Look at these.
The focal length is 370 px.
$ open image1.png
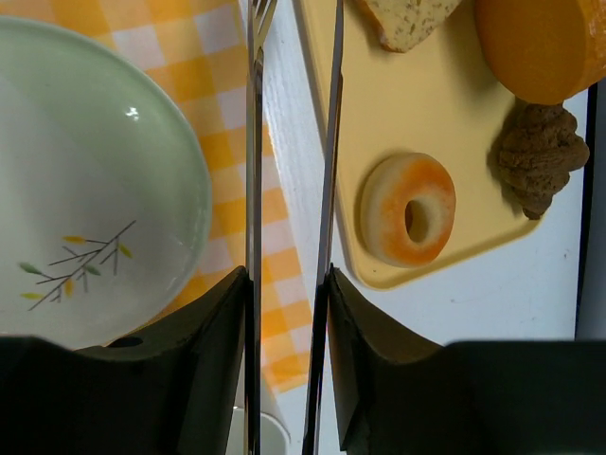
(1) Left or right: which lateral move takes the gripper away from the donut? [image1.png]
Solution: Left
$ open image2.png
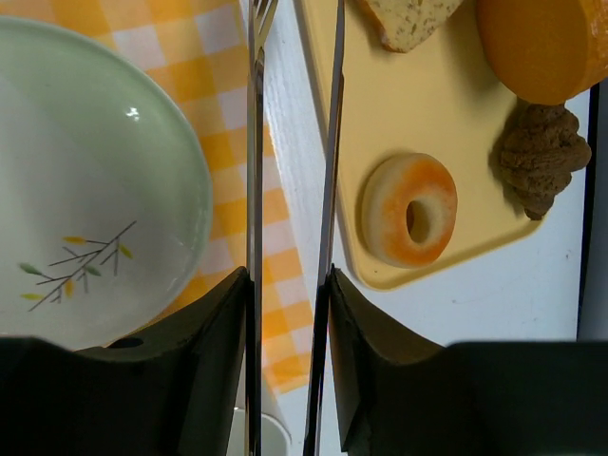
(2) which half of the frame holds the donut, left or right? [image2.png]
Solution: Right
